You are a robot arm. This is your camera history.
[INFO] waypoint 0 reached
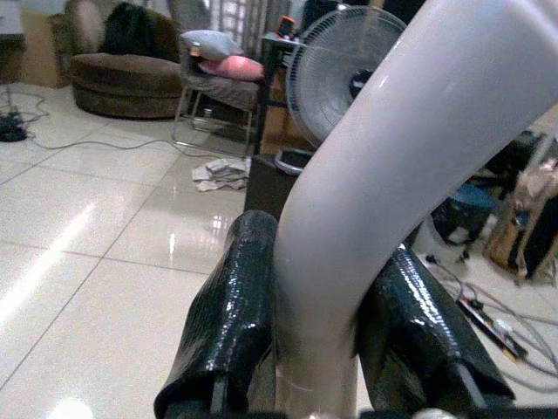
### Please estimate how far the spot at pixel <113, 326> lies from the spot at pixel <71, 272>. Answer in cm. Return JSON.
{"value_cm": 23.9}

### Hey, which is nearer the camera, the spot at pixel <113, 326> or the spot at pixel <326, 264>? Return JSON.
{"value": "spot at pixel <326, 264>"}

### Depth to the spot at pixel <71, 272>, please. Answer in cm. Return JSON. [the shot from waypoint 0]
{"value_cm": 97.8}

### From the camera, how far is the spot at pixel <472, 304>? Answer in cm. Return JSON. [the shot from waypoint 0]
{"value_cm": 115.1}

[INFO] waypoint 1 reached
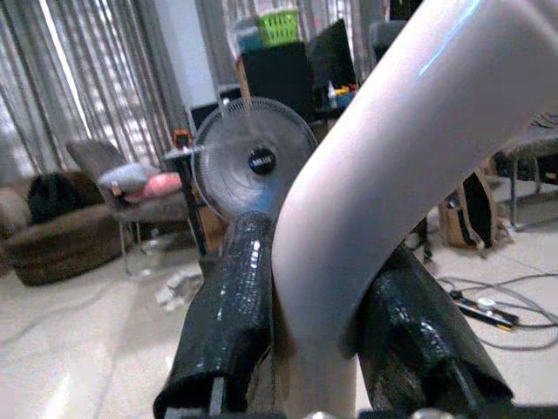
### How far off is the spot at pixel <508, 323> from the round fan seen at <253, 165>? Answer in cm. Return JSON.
{"value_cm": 89.0}

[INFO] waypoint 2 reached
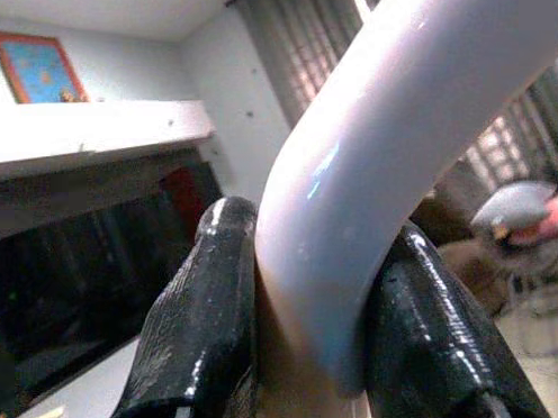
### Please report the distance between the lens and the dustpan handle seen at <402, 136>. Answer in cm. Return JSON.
{"value_cm": 6.3}

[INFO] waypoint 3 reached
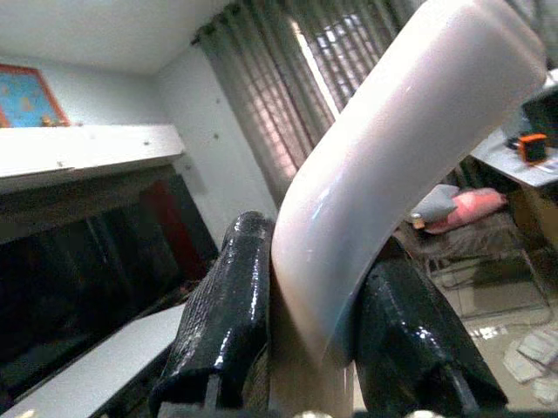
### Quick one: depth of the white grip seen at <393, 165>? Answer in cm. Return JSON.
{"value_cm": 6.4}

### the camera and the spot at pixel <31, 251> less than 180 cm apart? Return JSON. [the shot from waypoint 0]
{"value": true}

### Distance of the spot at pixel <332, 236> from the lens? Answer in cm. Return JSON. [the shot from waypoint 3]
{"value_cm": 6.6}

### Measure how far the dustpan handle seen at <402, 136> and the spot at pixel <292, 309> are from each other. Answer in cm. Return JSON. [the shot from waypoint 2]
{"value_cm": 3.0}

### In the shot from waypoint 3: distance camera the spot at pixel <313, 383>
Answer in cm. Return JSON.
{"value_cm": 7.1}

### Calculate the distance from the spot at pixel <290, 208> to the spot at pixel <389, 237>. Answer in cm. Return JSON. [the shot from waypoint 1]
{"value_cm": 2.0}

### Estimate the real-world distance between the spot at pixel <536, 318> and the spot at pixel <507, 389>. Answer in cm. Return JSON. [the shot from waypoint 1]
{"value_cm": 122.6}

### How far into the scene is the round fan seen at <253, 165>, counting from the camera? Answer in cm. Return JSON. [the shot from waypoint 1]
{"value_cm": 114.2}

